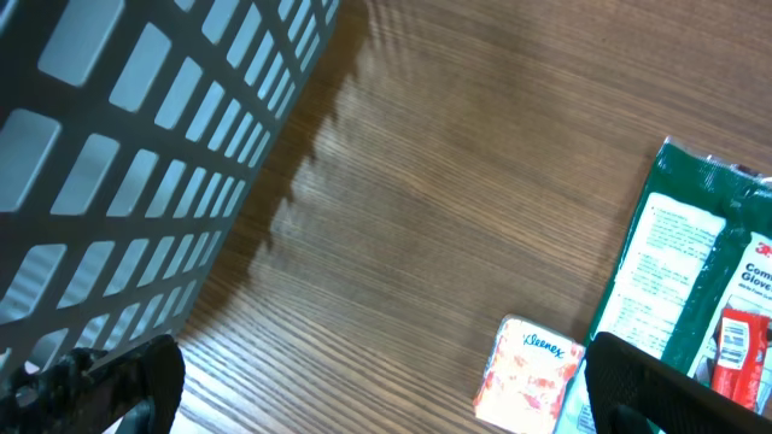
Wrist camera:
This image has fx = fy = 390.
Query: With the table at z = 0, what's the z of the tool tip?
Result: 0.205 metres
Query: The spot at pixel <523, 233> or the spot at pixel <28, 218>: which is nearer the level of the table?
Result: the spot at pixel <523, 233>
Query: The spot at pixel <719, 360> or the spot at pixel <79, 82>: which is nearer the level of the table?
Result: the spot at pixel <719, 360>
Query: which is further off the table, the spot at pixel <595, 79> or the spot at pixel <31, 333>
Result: the spot at pixel <31, 333>
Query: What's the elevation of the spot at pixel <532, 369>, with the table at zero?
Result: 0.028 metres
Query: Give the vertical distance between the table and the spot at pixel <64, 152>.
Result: 0.188 metres
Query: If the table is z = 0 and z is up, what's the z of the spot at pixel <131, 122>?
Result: 0.169 metres
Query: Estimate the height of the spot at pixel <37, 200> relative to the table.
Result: 0.188 metres
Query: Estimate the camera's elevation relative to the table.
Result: 0.302 metres
